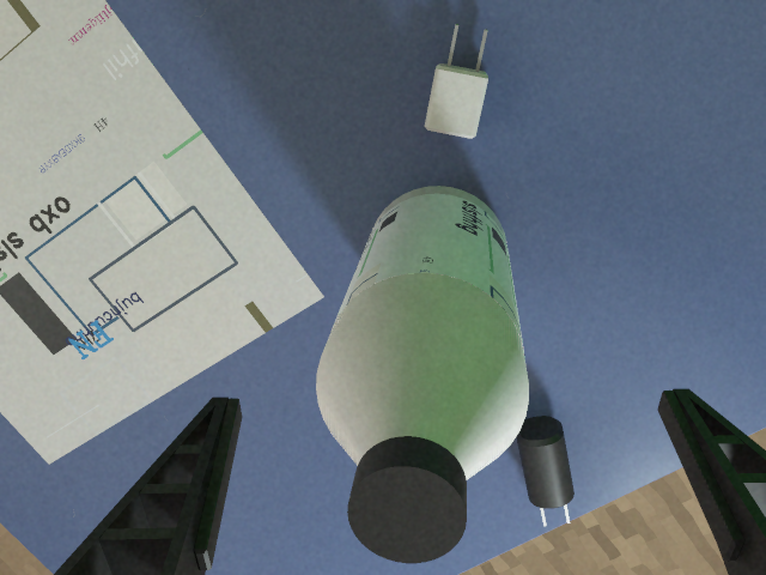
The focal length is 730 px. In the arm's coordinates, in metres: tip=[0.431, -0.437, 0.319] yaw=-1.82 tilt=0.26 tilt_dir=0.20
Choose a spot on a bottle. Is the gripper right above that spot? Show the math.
Bottle: pixel (424, 370)
Going straight down, the gripper lands at: (461, 136)
Offset right in the image ≈ -0.009 m
Offset up in the image ≈ -0.039 m
Image right, in the arm's axes = (cos(yaw), sin(yaw)) = (cos(-1.82), sin(-1.82)) = (-0.247, -0.969)
Image up, in the arm's axes = (-sin(yaw), cos(yaw)) = (0.969, -0.247)
Move = offset right · image right + offset up · image up = -0.009 · (-0.247, -0.969) + (-0.039) · (0.969, -0.247) = (-0.036, 0.018) m
Target = tip + move = (0.431, -0.437) + (-0.036, 0.018) = (0.395, -0.419) m
Distance to move = √((-0.036)² + 0.018²) = 0.040 m
Lined up (within 0.02 m)? 0.040 ≥ 0.02, so no
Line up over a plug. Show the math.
Plug: pixel (457, 96)
Going straight down, the gripper lands at: (461, 136)
Offset right in the image ≈ -0.003 m
Offset up in the image ≈ 0.018 m
Image right, in the arm's axes = (cos(yaw), sin(yaw)) = (cos(-1.82), sin(-1.82)) = (-0.247, -0.969)
Image up, in the arm's axes = (-sin(yaw), cos(yaw)) = (0.969, -0.247)
Move = offset right · image right + offset up · image up = -0.003 · (-0.247, -0.969) + 0.018 · (0.969, -0.247) = (0.018, -0.002) m
Target = tip + move = (0.431, -0.437) + (0.018, -0.002) = (0.449, -0.439) m
Distance to move = √(0.018² + (-0.002)²) = 0.018 m
Already lined up (within 0.02 m)? 0.018 < 0.02, so yes
